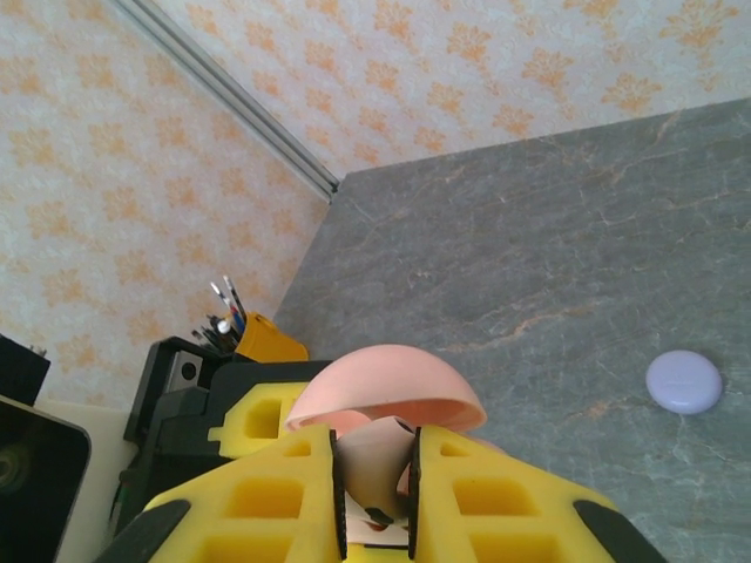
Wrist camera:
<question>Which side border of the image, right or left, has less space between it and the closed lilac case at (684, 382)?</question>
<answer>right</answer>
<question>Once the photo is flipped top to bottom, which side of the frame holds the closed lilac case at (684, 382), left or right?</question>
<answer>right</answer>
